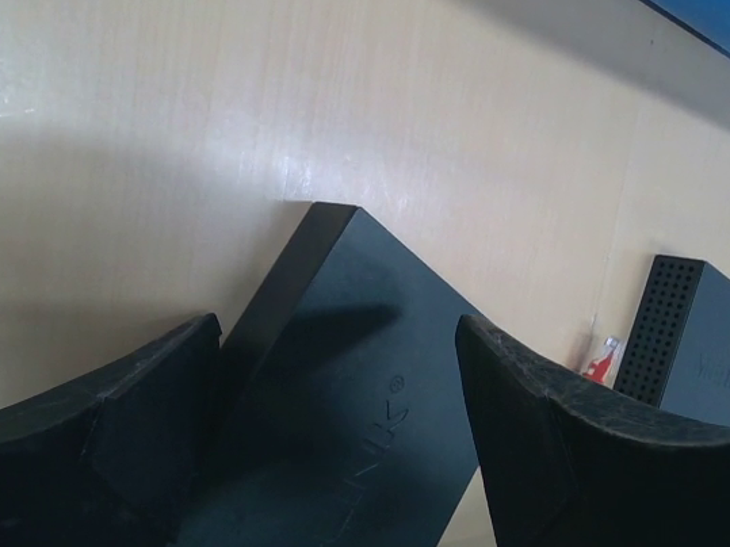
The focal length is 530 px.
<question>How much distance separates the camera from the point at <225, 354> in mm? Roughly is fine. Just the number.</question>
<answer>150</answer>
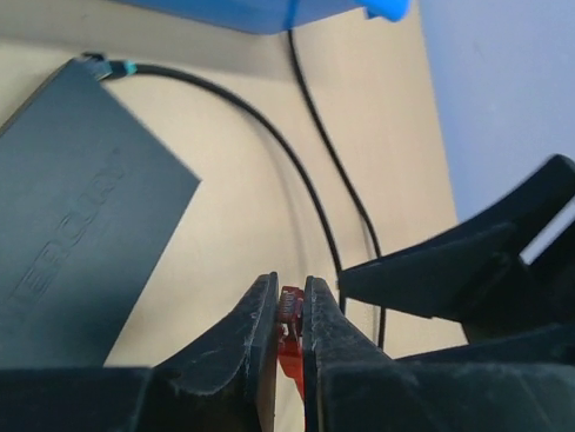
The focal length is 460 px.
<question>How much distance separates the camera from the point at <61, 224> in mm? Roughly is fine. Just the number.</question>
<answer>226</answer>
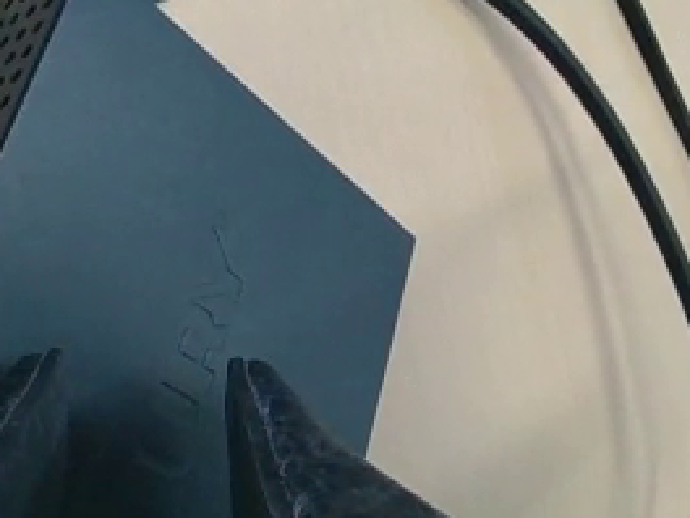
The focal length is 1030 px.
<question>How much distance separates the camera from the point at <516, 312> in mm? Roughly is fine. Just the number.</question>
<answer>306</answer>
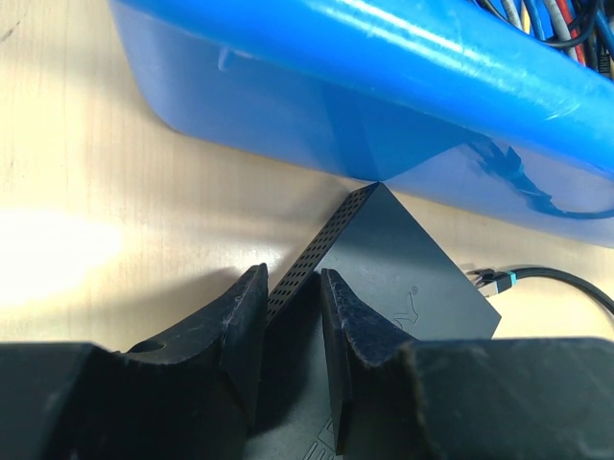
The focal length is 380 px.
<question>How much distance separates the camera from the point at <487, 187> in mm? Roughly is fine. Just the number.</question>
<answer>160</answer>
